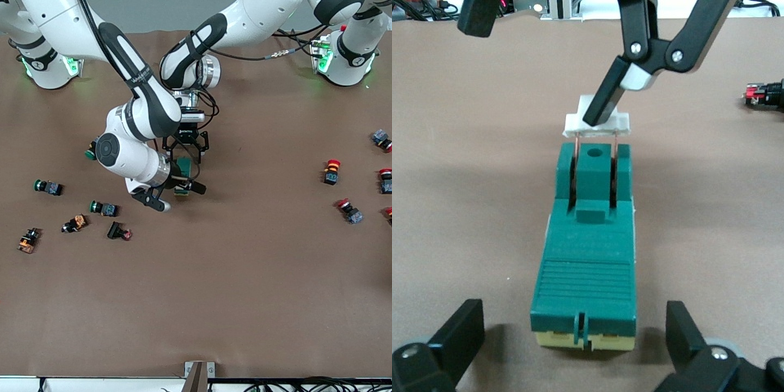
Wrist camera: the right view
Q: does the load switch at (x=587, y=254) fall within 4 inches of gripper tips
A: yes
